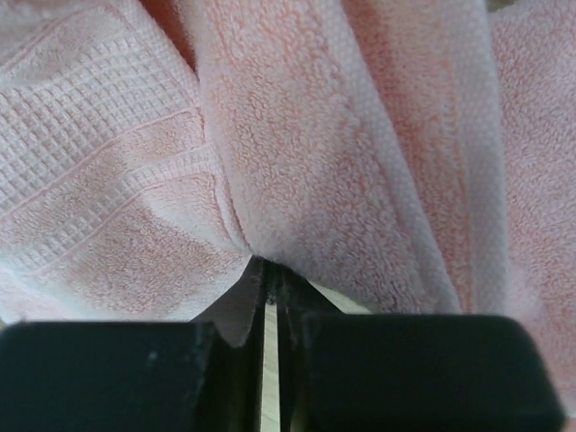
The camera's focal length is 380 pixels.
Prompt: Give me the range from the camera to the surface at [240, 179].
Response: Around 5.1 inches

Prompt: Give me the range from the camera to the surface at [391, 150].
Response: Around 4.4 inches

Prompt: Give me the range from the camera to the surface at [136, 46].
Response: Around 4.9 inches

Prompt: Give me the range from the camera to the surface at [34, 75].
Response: Around 4.9 inches

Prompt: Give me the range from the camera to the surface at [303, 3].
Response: Around 3.9 inches

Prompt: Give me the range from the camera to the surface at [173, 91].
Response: Around 5.2 inches

